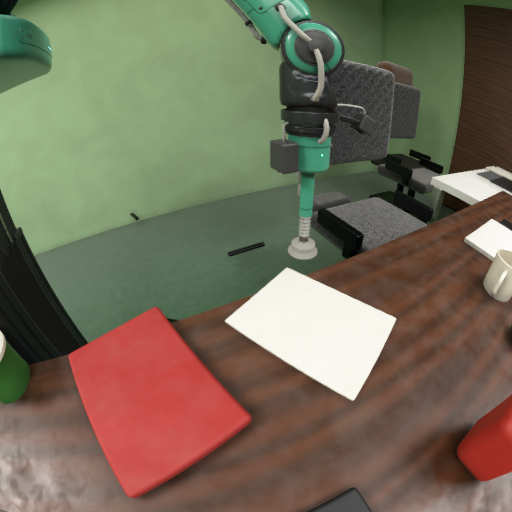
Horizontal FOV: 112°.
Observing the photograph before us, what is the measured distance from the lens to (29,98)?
1320 mm

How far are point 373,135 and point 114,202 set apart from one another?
2212mm

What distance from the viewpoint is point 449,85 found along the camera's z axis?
1904 mm

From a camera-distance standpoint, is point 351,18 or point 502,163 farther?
point 351,18

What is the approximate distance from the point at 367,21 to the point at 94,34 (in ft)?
9.921

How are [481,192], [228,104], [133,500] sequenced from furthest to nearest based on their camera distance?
[228,104] > [481,192] > [133,500]

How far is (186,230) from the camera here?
2217mm

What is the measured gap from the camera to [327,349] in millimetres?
369

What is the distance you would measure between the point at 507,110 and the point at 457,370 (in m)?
2.859

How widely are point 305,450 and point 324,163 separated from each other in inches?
13.64

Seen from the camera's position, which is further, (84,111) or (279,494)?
(84,111)

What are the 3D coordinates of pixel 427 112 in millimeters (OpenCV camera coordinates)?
(2031, -1700, 2327)

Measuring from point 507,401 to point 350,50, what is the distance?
3461mm

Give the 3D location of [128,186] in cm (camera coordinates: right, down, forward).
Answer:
(-118.9, -64.8, 219.8)

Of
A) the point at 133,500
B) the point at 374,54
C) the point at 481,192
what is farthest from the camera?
the point at 374,54

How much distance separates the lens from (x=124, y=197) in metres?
2.233

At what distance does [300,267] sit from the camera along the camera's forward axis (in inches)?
69.19

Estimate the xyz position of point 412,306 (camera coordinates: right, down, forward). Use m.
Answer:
(0.296, 0.095, 0.430)

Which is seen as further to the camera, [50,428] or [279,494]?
[50,428]

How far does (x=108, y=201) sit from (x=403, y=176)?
252.6 centimetres

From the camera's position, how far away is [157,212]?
247.3 cm

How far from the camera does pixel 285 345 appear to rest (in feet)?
1.249

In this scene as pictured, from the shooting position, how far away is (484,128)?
1740mm
